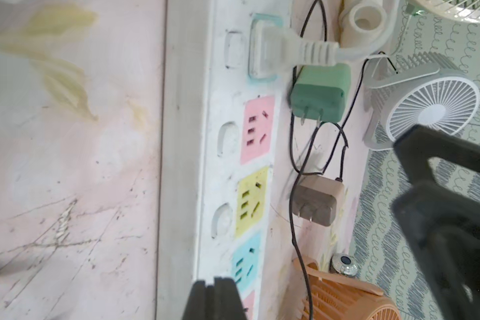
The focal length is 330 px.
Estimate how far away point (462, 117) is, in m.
0.484
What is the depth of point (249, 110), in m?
0.182
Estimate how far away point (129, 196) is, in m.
0.159
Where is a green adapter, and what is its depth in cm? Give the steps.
Position in the image: (323, 85)
Endpoints: (294, 86), (347, 95)
Apparent size = sqrt((347 - 294)^2 + (95 - 86)^2) = 54 px
Physical size: about 4.2 cm
Distance from the camera = focal length * physical size / apparent size = 330 * 4.2 / 54 = 25.7 cm
